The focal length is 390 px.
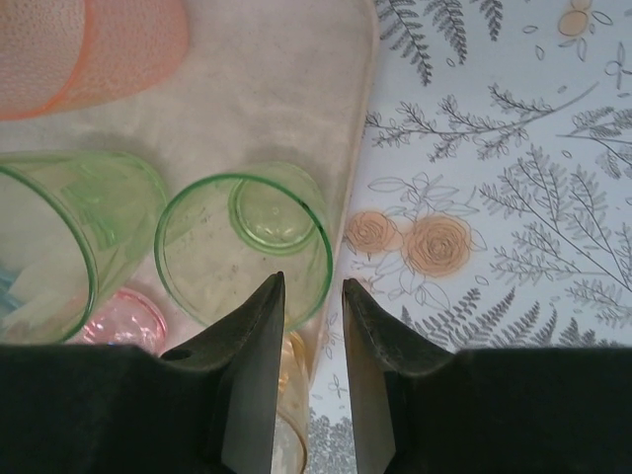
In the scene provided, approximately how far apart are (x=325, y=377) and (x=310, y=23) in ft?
0.728

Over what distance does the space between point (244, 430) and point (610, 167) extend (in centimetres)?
22.9

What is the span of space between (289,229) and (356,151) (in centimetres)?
5.7

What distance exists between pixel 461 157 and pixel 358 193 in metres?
0.059

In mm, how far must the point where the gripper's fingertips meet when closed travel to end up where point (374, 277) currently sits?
101

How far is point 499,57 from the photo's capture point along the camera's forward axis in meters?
0.193

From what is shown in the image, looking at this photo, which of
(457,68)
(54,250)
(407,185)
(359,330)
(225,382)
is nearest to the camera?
(225,382)

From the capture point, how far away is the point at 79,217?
0.148 metres

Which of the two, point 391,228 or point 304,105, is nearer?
point 304,105

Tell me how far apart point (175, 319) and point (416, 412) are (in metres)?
0.243

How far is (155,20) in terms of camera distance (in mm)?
151

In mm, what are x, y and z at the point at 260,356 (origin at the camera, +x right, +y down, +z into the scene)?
(-13, 27, 87)

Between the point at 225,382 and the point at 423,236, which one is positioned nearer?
the point at 225,382

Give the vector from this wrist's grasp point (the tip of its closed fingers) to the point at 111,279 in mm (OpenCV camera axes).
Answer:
(-87, 0, 17)

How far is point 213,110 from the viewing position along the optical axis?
0.699ft

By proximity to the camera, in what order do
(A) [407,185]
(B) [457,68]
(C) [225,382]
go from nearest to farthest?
(C) [225,382] < (B) [457,68] < (A) [407,185]

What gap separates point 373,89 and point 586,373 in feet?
0.630

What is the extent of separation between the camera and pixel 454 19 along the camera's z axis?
189 mm

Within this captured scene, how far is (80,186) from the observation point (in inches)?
6.29

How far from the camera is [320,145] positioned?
8.42 inches

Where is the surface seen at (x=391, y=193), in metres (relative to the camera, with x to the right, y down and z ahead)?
(0.042, -0.024, 0.223)

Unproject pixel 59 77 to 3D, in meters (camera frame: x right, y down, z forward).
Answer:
(-0.143, -0.088, 0.213)

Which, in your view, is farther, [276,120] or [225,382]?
[276,120]

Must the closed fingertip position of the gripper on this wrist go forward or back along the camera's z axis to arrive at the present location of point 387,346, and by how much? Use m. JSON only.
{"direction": "back", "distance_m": 0.068}

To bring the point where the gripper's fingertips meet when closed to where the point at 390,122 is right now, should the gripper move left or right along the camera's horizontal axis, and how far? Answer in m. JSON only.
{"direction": "right", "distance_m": 0.041}

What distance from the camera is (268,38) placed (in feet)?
0.648

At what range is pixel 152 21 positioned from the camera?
0.149 meters
